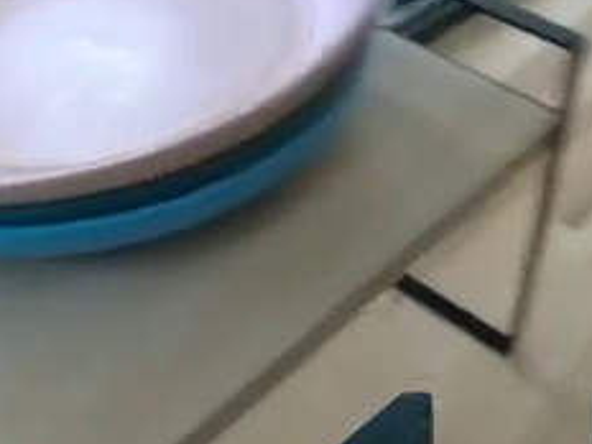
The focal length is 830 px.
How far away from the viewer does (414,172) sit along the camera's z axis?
0.281 meters

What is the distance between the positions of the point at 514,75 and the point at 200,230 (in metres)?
0.376

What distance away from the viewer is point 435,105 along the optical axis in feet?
1.008

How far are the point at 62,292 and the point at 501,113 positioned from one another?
0.162m

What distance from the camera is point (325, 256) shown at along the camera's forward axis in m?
0.256

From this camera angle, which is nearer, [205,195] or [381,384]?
[205,195]

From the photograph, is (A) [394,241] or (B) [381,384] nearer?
(A) [394,241]

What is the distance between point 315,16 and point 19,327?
5.12 inches

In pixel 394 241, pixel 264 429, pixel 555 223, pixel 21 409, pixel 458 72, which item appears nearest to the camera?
pixel 21 409

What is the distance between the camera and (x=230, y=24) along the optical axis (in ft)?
0.954

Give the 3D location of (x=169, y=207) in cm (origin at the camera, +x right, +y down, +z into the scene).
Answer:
(-3.3, -0.3, 23.3)

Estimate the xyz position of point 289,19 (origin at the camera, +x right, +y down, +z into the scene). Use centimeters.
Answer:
(-0.1, -6.6, 28.0)

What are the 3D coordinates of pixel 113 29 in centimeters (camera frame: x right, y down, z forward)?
(-6.1, -6.6, 30.8)

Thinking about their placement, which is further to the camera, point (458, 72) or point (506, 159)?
point (458, 72)

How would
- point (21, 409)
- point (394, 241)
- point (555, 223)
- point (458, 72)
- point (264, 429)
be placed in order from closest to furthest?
point (21, 409)
point (394, 241)
point (458, 72)
point (264, 429)
point (555, 223)

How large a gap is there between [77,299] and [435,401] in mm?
198

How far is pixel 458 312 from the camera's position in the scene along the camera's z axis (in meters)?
0.421

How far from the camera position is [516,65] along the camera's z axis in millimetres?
588

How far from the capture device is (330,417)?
38.5cm

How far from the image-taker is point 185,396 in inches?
8.77

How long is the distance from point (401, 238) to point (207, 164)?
0.067 meters

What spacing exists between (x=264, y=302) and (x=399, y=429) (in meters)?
0.156

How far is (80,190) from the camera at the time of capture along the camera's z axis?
221mm
